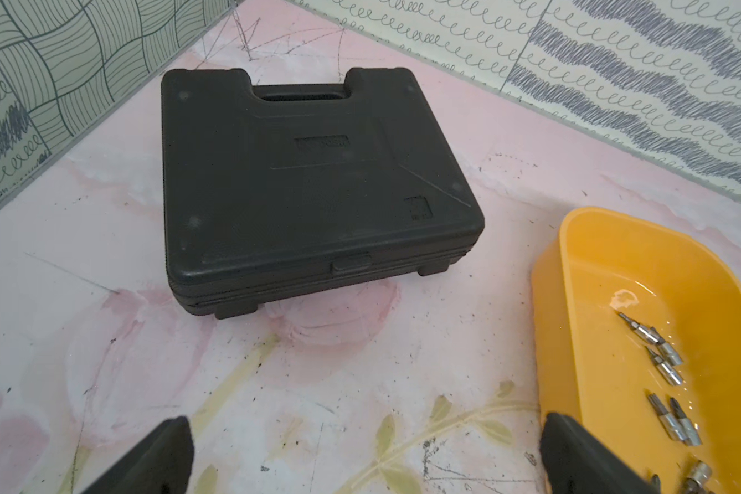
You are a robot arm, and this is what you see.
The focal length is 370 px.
1. Along the direction of approach, how far does the black case at (315, 189) lie ahead of the tips, in inches?
Approx. 7.5 inches
2. What is the forward (approach-axis) distance from the jaw tips to the yellow box at (615, 260), in inches?
Approx. 9.4 inches
3. how much do we shift the wrist sideways to center the fingers on the yellow box at (615, 260)
[inches]
9.3 inches to the right
